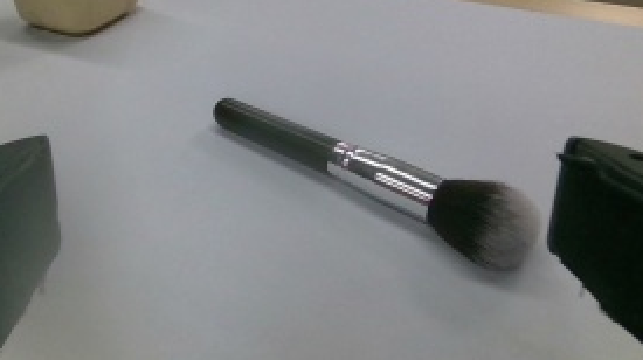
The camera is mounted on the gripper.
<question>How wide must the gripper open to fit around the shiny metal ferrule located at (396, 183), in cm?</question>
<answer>Around 1.7 cm across.</answer>
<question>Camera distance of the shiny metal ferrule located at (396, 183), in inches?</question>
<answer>Depth: 8.6 in.</answer>
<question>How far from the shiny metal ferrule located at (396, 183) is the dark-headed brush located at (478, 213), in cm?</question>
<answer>Roughly 3.8 cm in a straight line.</answer>
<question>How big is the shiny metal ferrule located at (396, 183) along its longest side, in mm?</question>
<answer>49 mm, roughly.</answer>
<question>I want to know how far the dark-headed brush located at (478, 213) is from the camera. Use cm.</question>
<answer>About 18.9 cm.</answer>
